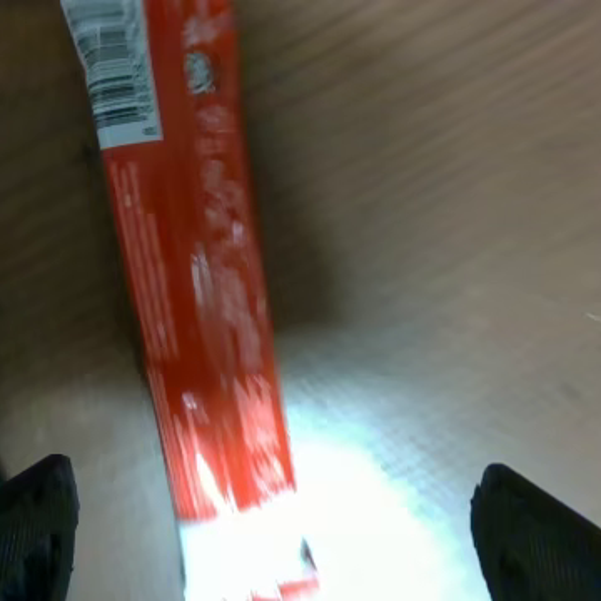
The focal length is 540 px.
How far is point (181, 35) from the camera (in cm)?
10.6
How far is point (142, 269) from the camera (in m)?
0.112
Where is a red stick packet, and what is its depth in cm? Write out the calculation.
Pixel: (157, 44)
Opposite edges: (136, 310), (264, 283)
Size in the image = sqrt((264 - 136)**2 + (310 - 283)**2) = 131 px
Physical size ~ 2.8 cm
Distance from the camera = focal length * physical size / size in the image = 540 * 2.8 / 131 = 11.5 cm
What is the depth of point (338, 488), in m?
0.140
